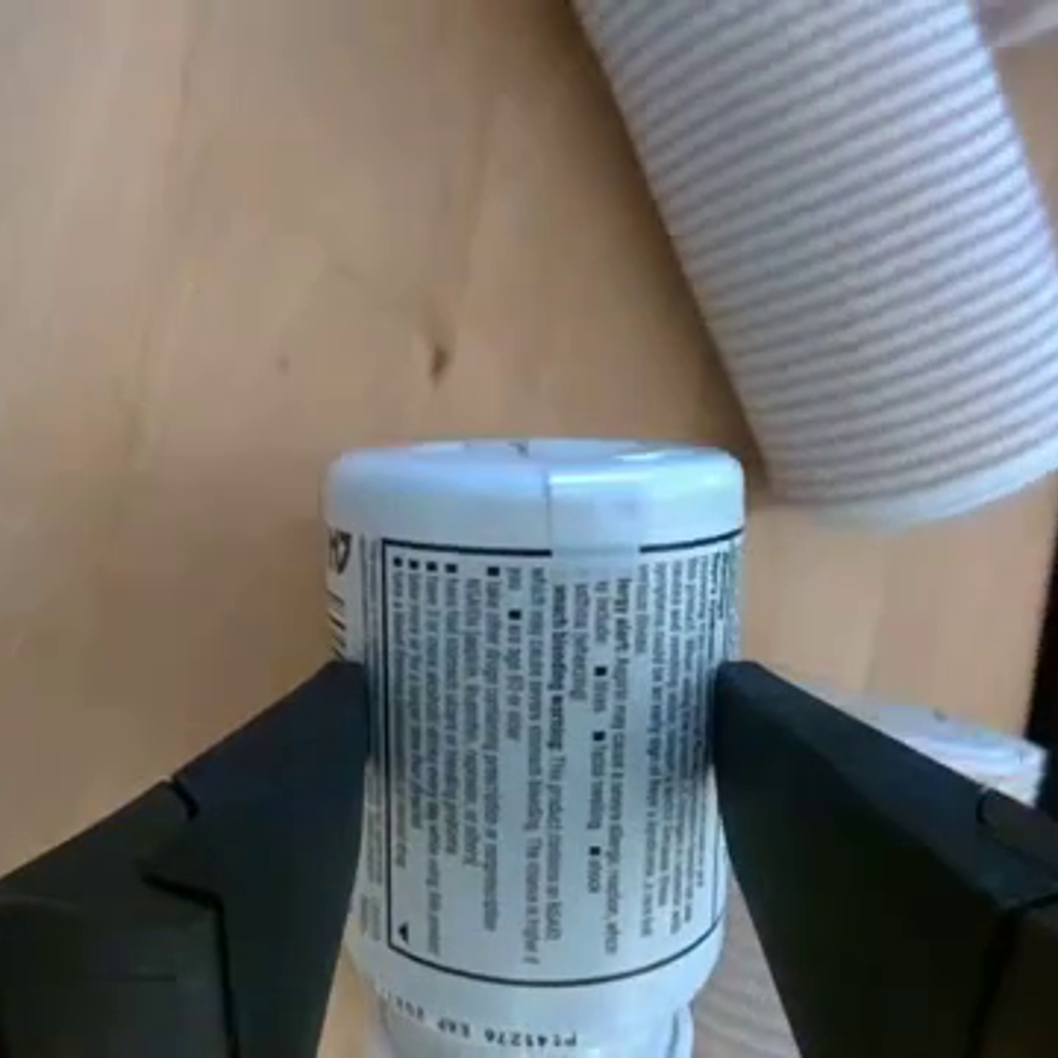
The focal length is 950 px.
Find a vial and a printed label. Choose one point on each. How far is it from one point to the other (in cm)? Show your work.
Vial: pixel (533, 556), depth ≈ 9.1 cm
Printed label: pixel (545, 839), depth ≈ 9.5 cm
Gap across the image ≈ 2.8 cm
Depth gap = 9.5 − 9.1 = 0.4 cm
Total distance = √(gap across the image² + depth gap²) = √(2.8² + 0.4²) = 2.8 cm
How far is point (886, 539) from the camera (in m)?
0.180
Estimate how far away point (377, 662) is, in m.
0.100
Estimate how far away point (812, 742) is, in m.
0.081
